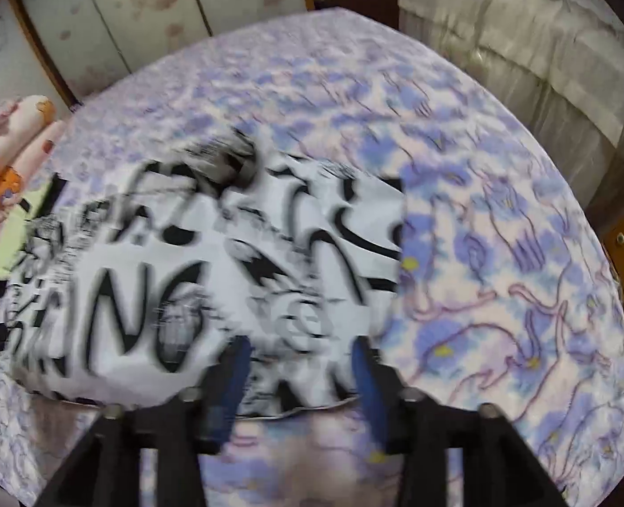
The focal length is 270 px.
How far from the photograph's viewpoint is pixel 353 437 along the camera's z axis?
0.172 metres

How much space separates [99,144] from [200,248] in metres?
0.628

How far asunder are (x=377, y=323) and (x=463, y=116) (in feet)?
1.111

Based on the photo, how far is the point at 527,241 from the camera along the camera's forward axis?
216 mm

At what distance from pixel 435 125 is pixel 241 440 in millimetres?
425

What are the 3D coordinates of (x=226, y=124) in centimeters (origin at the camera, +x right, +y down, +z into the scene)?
(-13.6, -21.0, 39.1)

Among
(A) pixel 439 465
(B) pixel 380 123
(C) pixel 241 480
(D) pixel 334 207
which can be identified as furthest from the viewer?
(B) pixel 380 123

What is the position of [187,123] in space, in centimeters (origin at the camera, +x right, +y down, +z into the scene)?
(-22.8, -24.7, 43.0)

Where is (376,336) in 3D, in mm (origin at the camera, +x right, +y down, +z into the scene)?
(50, 63, 198)

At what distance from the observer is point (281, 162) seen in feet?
0.930

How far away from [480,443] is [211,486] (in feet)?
0.723

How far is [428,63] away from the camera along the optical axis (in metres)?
0.420

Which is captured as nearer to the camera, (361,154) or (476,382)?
(476,382)

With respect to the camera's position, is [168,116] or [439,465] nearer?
[439,465]

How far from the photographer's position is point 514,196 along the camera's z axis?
0.248 meters

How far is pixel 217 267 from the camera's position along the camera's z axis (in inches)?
8.94

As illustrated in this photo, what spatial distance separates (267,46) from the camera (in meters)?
0.638

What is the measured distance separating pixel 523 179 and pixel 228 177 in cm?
35.6

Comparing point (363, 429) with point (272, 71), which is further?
point (272, 71)

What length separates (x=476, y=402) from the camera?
0.164 metres

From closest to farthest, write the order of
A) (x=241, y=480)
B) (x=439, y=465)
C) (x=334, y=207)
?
1. (x=439, y=465)
2. (x=241, y=480)
3. (x=334, y=207)

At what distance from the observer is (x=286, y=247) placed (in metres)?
0.230

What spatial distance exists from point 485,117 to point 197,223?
42.6 centimetres
